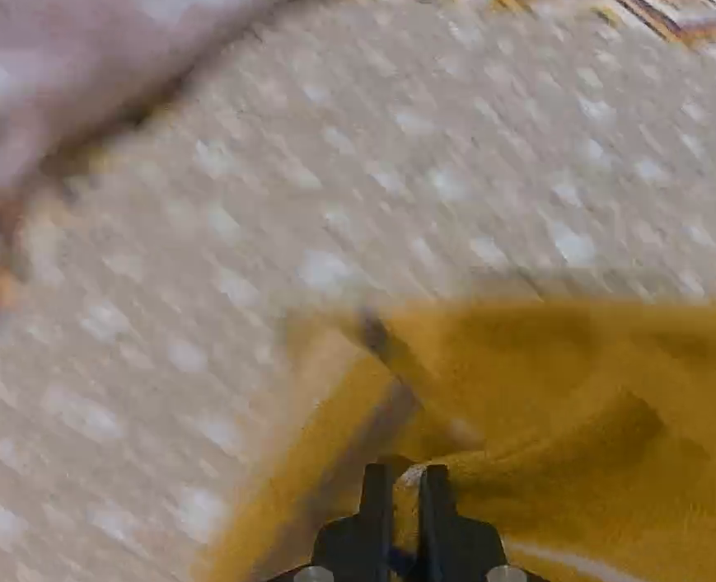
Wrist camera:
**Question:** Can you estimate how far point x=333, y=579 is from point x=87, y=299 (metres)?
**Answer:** 0.182 m

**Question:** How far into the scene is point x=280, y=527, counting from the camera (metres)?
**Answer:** 0.118 m

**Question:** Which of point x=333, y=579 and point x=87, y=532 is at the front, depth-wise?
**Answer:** Point x=333, y=579

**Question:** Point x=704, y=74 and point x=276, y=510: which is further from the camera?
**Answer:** Point x=704, y=74

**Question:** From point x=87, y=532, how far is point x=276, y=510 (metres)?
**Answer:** 0.084 m

